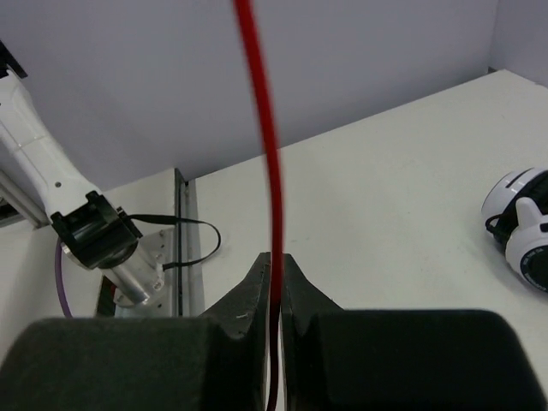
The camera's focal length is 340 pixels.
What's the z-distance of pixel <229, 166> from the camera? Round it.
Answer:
about 30in
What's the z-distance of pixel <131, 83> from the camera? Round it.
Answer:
about 24in
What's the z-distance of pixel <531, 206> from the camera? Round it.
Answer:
about 13in
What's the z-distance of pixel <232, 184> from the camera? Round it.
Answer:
about 26in
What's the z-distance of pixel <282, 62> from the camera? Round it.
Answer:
about 25in
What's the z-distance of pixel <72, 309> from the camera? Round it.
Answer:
about 20in
